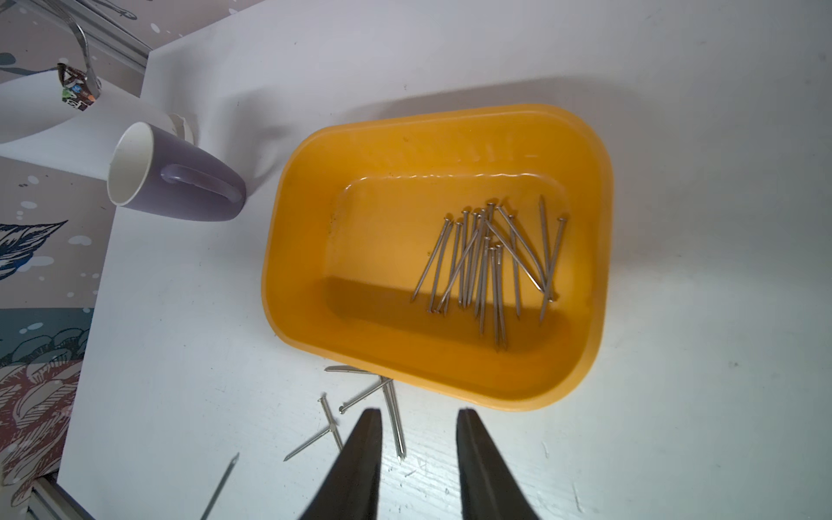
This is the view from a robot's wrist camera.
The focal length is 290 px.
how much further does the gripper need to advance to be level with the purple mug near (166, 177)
212 millimeters
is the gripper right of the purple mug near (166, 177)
yes
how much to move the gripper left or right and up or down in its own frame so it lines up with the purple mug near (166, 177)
left by 239 millimeters; up by 27 millimeters
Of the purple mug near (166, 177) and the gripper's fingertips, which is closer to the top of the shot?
the purple mug near (166, 177)
